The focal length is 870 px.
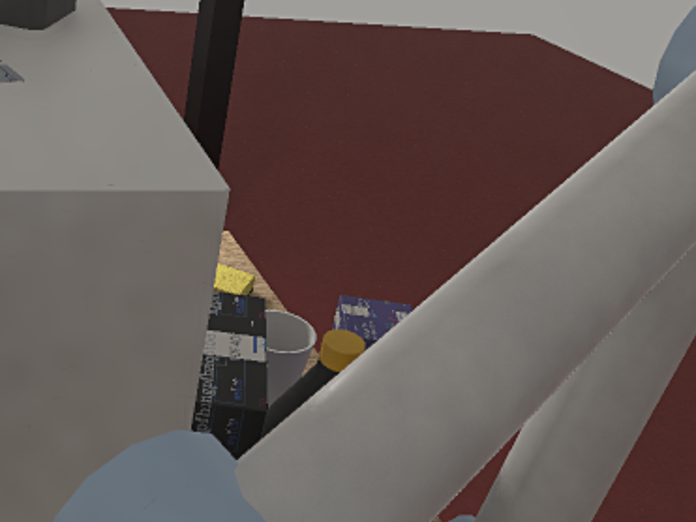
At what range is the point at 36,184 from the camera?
18.21 inches

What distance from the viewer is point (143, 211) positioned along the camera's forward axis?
0.49m

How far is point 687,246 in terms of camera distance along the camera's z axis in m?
0.50

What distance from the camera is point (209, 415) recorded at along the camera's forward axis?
2.257ft

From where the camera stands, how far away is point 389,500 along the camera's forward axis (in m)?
0.36

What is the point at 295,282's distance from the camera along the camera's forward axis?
8.883ft

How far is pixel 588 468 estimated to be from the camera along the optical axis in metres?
0.66

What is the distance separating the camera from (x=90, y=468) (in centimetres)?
57.1
